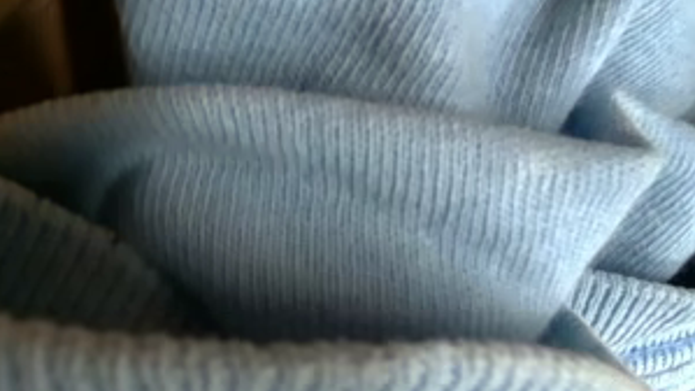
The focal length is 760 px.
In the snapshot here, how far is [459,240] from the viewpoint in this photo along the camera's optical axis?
6.0cm

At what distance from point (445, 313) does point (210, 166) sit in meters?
0.02

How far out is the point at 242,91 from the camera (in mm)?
57

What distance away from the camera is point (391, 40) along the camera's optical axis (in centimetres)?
6.2

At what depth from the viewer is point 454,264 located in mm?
60

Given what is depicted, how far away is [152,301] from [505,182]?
3.0 cm

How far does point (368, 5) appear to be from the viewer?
6.1 cm

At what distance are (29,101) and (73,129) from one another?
13mm

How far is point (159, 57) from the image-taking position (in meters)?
0.06

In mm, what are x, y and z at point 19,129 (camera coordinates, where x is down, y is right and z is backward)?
(-5, -25, -56)

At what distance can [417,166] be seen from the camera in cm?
5.9

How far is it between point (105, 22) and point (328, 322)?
0.03 m

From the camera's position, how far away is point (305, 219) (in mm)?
58

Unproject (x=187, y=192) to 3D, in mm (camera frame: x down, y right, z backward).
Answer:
(0, -12, -57)

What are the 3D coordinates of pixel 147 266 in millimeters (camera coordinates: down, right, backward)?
(6, -16, -58)

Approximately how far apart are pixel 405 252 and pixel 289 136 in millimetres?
13

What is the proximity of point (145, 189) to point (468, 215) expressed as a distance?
25mm

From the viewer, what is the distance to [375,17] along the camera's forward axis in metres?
0.06
